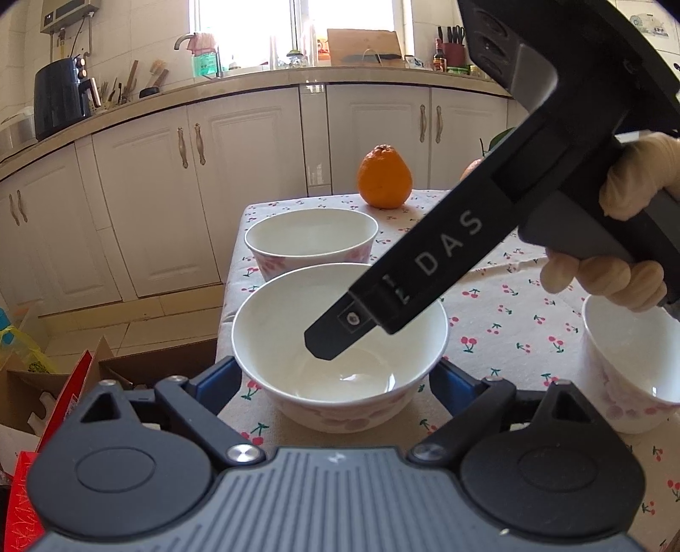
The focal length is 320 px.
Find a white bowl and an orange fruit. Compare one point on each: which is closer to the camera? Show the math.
White bowl: at (372, 368), depth ≈ 18.1 cm
Orange fruit: at (383, 177), depth ≈ 42.0 cm
Comparison: 18.1 < 42.0
Closer to the camera: white bowl
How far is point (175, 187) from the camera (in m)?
0.943
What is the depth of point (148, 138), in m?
0.828
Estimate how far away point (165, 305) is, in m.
1.157
